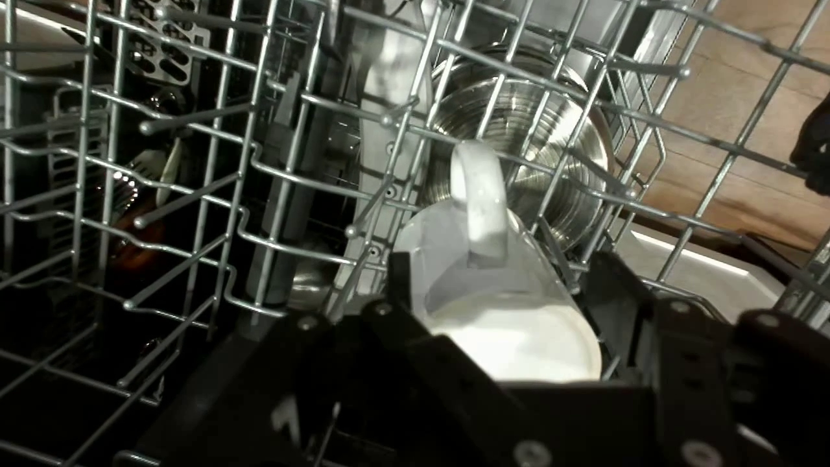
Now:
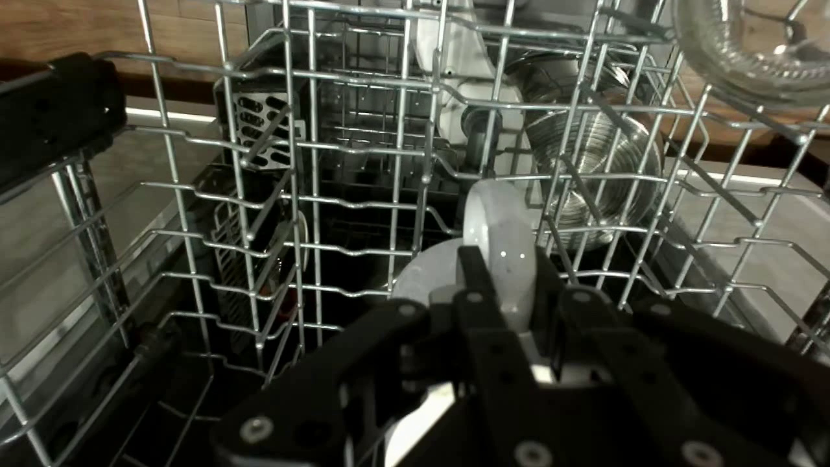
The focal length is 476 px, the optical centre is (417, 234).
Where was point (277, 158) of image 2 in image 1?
[167, 68]
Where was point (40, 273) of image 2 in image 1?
out of view
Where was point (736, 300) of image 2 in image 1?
hidden
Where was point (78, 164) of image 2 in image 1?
out of view
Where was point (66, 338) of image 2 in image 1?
out of view
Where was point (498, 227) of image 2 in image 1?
moved
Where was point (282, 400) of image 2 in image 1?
on the gripper
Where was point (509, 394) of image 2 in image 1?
on the gripper
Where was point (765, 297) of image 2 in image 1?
hidden
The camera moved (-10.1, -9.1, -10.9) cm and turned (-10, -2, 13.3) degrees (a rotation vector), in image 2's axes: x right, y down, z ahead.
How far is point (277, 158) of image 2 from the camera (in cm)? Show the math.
Same point in image 1: (167, 68)
Lens distortion: small
Without the rotation = (167, 68) rotated by (10, 2, -13.3) degrees = (129, 39)
Parallax in x = 129 - 277 = -148 px
Pixels from centre = 129 - 417 = -288 px
Depth = (focal length * move right - pixels from centre * move ahead) / parallax = (476 * (-10.1) - (-288) * (-10.9)) / (-148) = (-4807.6 - 3139.2) / (-148) = -7946.8 / (-148) = 53.7 cm
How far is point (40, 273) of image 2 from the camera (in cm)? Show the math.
Same point in image 1: out of view, so can't triangulate
Depth ~ 42.2 cm
